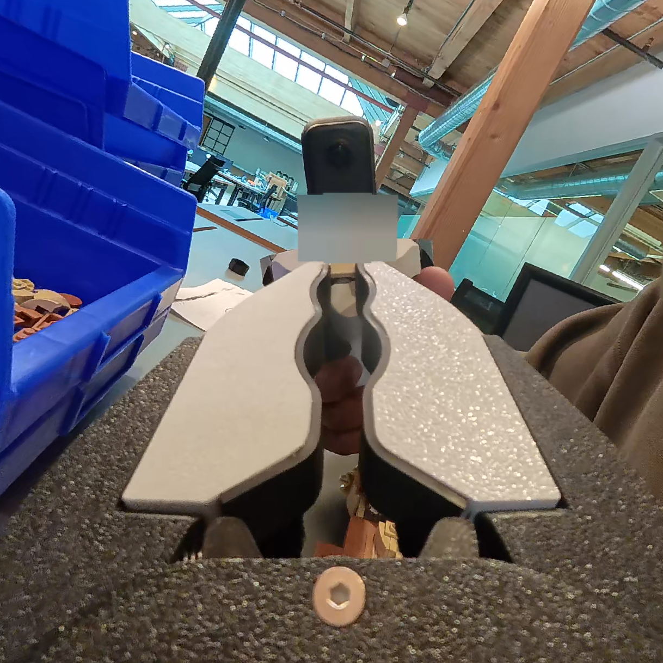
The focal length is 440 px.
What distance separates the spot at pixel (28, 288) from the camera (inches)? 10.9 in or so.
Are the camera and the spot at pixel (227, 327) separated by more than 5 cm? yes
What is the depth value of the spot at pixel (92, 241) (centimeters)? Close to 29.6 cm.
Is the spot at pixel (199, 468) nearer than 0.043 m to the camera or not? no
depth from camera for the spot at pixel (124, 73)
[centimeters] Maybe 28.5 cm.
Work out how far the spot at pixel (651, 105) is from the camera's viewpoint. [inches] About 110.5 in from the camera.
